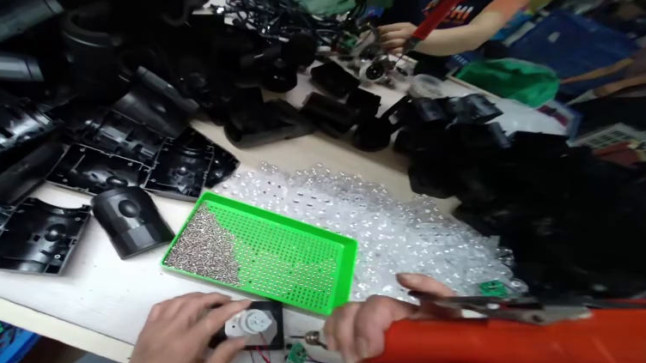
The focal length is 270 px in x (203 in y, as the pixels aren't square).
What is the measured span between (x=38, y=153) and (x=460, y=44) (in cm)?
106.6

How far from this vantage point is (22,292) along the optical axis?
0.197 meters

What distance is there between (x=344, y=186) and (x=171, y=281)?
0.356 meters

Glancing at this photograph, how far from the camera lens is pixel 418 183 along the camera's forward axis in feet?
2.246

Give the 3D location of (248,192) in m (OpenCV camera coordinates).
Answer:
(-0.115, 0.021, 0.416)

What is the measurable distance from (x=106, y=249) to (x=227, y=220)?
167mm

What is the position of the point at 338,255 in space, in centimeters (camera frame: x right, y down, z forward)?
(2.4, 15.1, 42.7)

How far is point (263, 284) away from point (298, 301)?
57 millimetres

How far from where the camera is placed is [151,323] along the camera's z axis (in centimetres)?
20.3

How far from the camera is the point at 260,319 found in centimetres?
26.3

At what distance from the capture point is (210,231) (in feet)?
1.107

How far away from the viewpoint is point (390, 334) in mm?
171

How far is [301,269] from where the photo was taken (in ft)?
1.233

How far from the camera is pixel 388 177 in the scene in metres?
0.631

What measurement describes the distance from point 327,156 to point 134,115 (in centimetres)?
36.1

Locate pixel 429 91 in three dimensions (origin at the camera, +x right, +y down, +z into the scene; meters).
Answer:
(0.272, -0.324, 0.930)

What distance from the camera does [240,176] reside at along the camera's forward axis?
0.428 meters

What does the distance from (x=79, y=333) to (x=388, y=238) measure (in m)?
0.433
